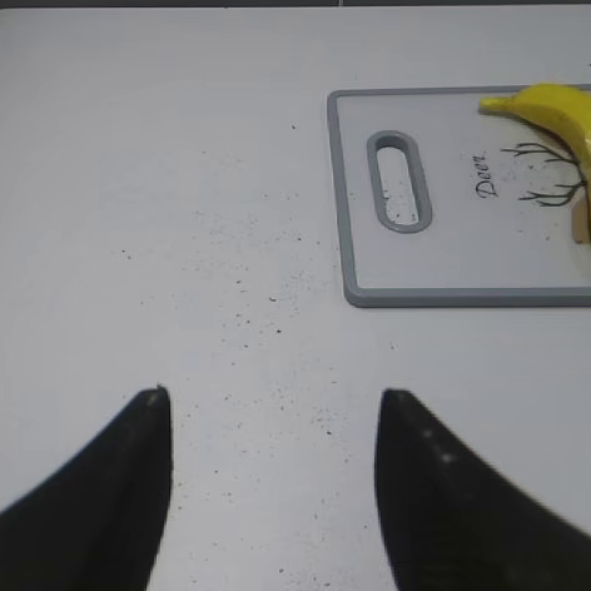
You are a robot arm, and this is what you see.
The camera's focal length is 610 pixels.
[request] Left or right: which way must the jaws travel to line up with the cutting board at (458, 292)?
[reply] right
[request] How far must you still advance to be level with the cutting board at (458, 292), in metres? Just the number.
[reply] 0.272
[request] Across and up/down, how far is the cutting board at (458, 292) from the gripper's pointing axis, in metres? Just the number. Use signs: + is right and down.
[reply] 0.124, 0.081
